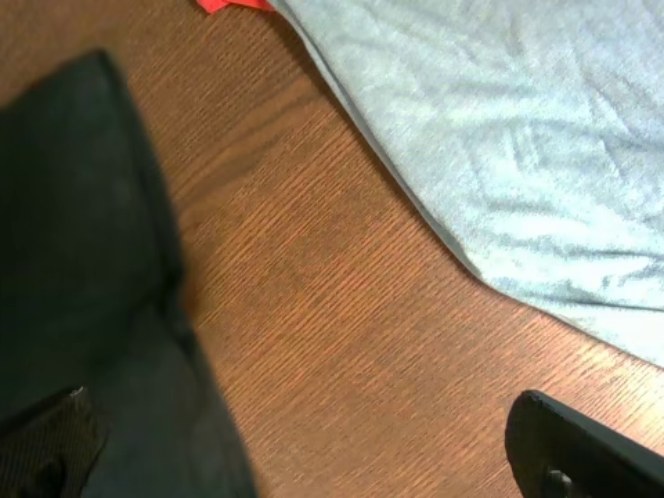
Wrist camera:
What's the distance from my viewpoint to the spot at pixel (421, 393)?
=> 23.1 centimeters
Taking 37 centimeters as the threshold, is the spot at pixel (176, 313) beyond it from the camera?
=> no
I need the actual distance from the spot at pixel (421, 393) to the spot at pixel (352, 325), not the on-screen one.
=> 4.9 centimeters
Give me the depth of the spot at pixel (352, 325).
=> 23.2 centimeters
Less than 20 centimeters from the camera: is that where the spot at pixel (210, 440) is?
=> no
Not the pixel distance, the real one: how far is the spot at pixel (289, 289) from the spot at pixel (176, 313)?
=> 6.3 centimeters
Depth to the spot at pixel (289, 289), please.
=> 23.3 centimeters
